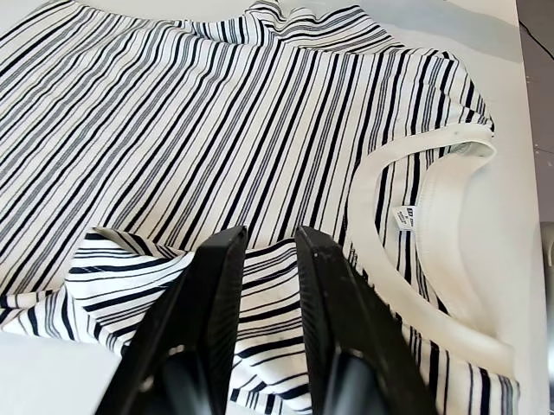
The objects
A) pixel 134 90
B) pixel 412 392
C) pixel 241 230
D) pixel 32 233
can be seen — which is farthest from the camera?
pixel 134 90

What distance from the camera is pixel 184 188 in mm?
196

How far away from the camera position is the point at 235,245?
0.080 metres

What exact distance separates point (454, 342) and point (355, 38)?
0.283 meters

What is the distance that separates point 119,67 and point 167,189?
0.517ft

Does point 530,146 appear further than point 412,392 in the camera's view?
Yes

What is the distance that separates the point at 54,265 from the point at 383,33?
35.2cm

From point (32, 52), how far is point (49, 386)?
1.072 ft

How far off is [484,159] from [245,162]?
0.586 ft

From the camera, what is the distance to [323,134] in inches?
8.61

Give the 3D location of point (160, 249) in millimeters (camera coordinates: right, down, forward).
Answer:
(-76, 17, 168)

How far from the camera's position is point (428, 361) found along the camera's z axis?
131mm

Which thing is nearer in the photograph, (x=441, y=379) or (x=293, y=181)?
(x=441, y=379)

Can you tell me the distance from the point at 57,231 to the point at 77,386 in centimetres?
10.1

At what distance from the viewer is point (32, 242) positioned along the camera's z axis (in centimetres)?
17.3

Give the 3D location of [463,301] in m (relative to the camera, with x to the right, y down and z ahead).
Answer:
(0.108, 0.046, 0.154)

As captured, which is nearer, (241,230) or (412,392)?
(412,392)

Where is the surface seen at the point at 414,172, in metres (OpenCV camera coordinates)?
(0.100, -0.037, 0.195)

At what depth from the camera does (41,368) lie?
13.8 cm

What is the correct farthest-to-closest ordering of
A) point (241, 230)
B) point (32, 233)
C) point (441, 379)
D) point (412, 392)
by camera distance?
point (32, 233)
point (441, 379)
point (241, 230)
point (412, 392)

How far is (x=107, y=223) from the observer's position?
0.589 feet

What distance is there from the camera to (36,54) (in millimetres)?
267

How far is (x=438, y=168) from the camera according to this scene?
0.632 ft
